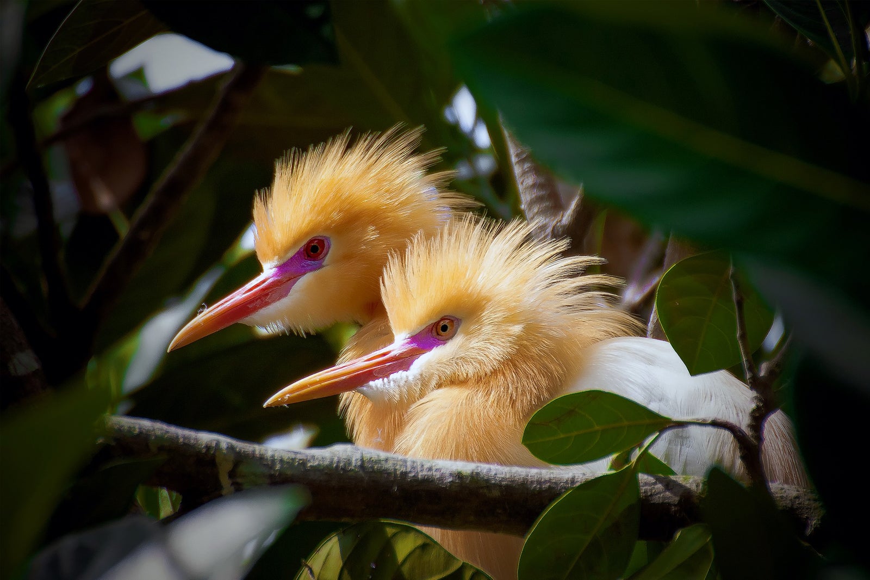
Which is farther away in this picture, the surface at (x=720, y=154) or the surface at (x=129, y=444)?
The more distant is the surface at (x=129, y=444).
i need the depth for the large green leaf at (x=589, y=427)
Approximately 30.7 centimetres.
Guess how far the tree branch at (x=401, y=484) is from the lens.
I'd estimate 29.0 centimetres.
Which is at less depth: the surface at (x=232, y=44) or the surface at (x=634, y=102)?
Looks like the surface at (x=634, y=102).
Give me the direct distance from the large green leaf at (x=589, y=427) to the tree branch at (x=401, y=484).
That's roughly 6.1 centimetres.
